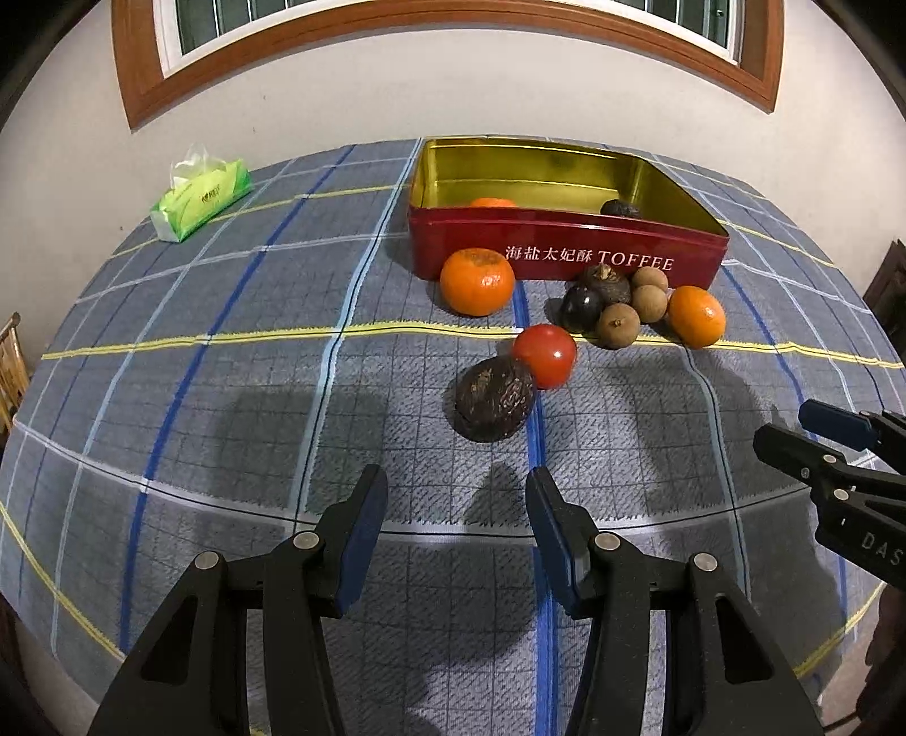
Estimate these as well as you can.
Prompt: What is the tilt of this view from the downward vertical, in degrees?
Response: 38 degrees

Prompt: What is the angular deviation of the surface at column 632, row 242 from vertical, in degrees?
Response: 1 degree

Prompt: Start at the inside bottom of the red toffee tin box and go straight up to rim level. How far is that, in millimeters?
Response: 49 mm

